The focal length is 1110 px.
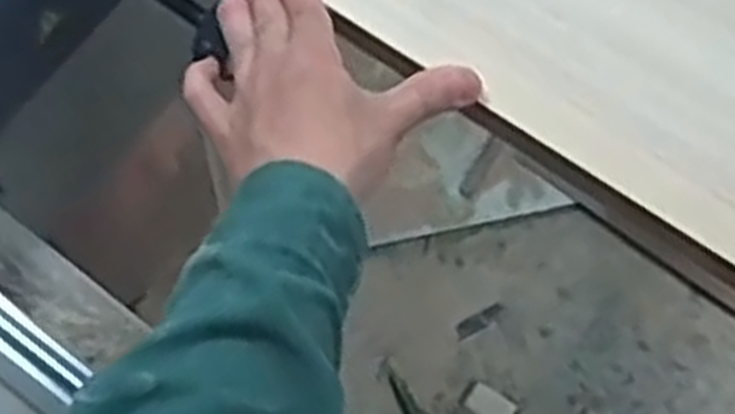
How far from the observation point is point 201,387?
1.313 ft

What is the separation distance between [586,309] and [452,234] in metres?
0.19

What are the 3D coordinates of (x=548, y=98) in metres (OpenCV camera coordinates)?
(0.091, -0.054, 0.572)

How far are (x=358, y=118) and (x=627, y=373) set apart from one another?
3.105ft

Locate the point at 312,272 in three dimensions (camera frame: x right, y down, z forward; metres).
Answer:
(-0.023, 0.027, 0.459)

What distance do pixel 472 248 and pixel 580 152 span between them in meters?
0.87

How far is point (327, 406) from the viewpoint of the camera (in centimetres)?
43.5

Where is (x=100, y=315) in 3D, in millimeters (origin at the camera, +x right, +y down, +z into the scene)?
(-175, 71, 715)

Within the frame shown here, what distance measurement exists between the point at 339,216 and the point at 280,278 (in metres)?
0.07

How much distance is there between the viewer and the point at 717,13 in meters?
0.59

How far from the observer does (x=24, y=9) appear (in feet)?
2.95

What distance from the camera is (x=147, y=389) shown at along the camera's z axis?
40.3cm

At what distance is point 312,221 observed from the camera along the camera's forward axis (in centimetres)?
47.8

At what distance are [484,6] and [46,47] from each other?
1.537 feet

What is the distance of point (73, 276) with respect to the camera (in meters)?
0.72

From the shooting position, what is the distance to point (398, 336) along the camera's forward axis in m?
1.38

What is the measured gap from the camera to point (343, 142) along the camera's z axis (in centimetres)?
52.1

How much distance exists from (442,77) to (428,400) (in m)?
0.86
